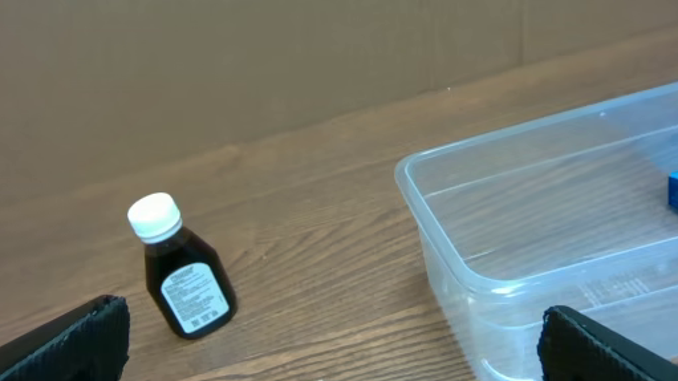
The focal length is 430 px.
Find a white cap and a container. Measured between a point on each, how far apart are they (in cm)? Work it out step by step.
White cap: pixel (153, 213), depth: about 27.6 cm
Container: pixel (551, 226), depth: about 34.0 cm
Gap in the image plane: about 28.9 cm
Depth gap = 34.0 - 27.6 = 6.4 cm
Total distance = sqrt(gap in the image plane^2 + depth gap^2) = sqrt(28.9^2 + 6.4^2) = 29.6 cm
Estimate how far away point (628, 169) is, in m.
0.353
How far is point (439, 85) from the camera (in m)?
0.628
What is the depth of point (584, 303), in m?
0.208
